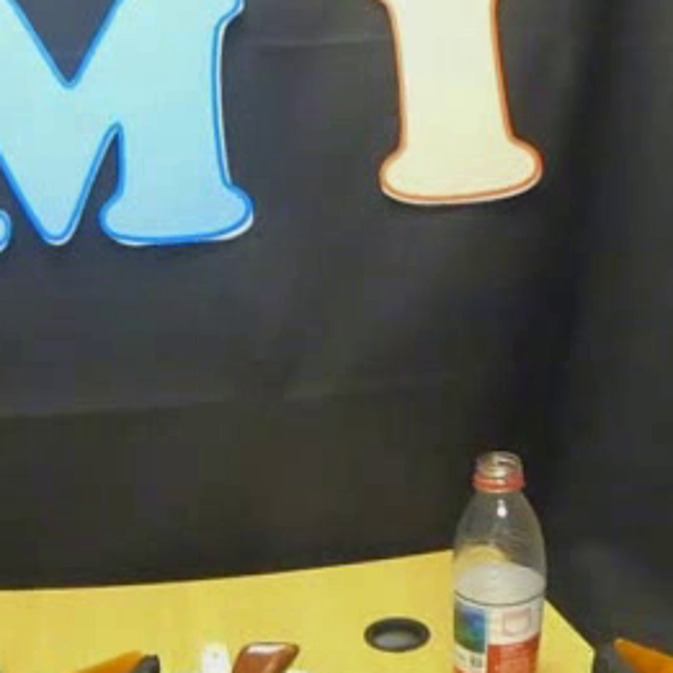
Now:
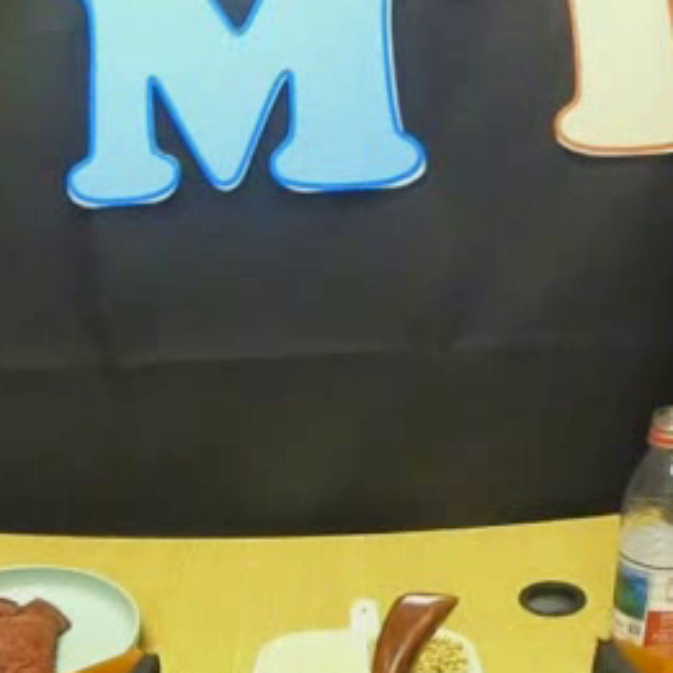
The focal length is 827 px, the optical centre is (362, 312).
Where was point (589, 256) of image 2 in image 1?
[414, 303]
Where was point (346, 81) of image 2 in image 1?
[175, 133]
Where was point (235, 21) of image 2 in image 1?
[66, 73]
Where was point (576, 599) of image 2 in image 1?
[420, 634]
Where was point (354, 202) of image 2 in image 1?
[183, 255]
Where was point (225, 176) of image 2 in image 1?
[56, 231]
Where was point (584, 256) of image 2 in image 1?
[409, 303]
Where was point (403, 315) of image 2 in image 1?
[230, 364]
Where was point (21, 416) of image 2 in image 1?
out of view
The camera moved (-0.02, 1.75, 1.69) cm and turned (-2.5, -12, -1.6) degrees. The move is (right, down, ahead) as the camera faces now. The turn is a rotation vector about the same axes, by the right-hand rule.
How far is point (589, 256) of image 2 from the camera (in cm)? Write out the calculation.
In image 1: (414, 303)
Lens distortion: too large to triangulate
Depth by eye ≈ 81.6 cm
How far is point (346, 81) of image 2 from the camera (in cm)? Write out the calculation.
In image 1: (175, 133)
Lens distortion: too large to triangulate
Depth by eye ≈ 80.7 cm
